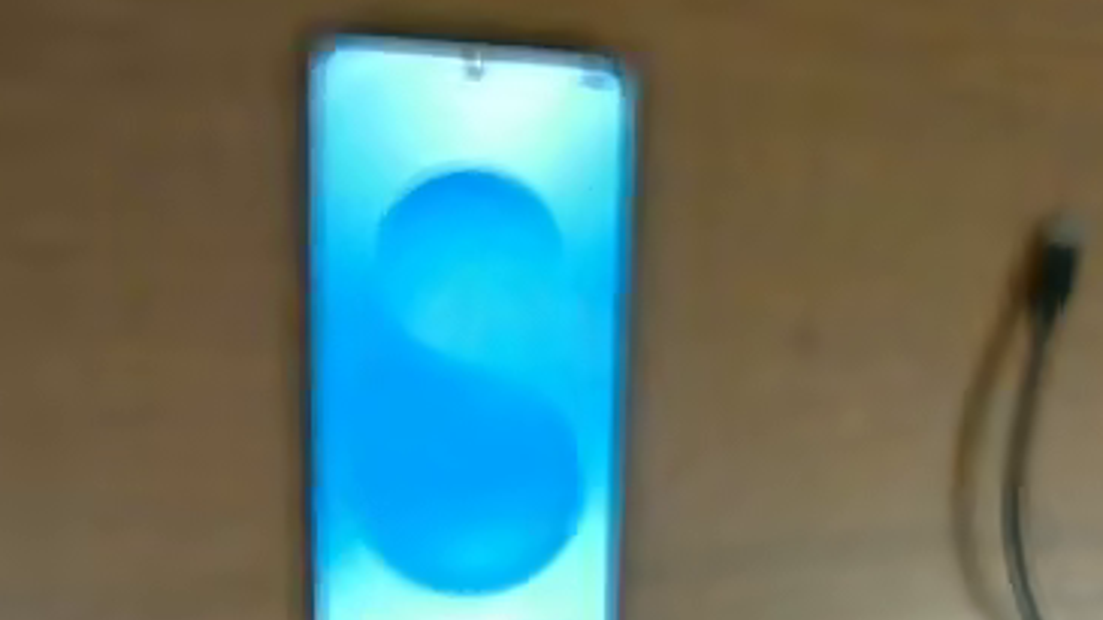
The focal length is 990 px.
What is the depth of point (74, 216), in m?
0.222
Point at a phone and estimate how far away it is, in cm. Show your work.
Location: (469, 134)
Edge pixels: (309, 367), (624, 367)
Apparent span = 624 - 309 = 315 px
Physical span ≈ 7.6 cm
Distance = focal length · physical span / apparent span = 990 · 7.6 / 315 = 23.9 cm
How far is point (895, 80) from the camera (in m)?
0.259
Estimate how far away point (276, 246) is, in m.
0.232
